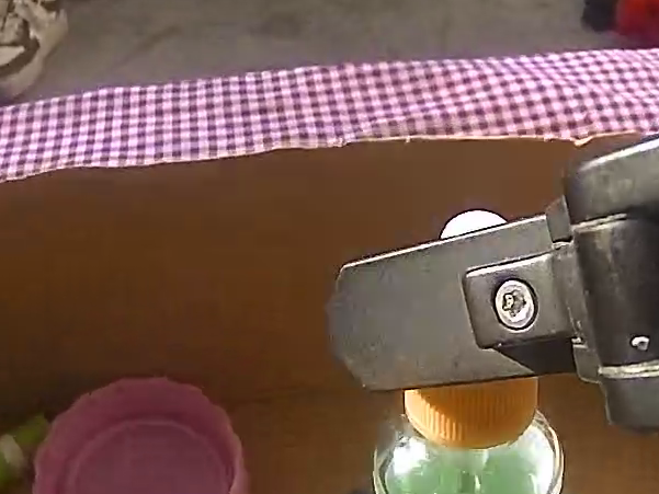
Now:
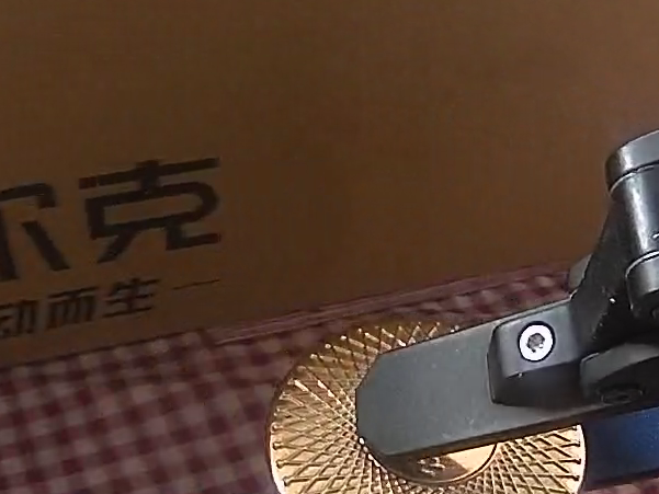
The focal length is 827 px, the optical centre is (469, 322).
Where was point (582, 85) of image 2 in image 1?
out of view
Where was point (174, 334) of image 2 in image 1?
out of view
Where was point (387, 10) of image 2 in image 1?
out of view
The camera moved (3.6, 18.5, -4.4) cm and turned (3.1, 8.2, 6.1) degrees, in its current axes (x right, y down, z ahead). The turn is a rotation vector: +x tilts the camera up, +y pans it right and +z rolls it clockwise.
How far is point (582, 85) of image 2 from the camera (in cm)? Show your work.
In image 1: out of view, so can't triangulate
Depth ≈ 19.0 cm
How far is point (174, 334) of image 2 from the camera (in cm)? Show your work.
In image 1: out of view, so can't triangulate
Depth ≈ 19.6 cm
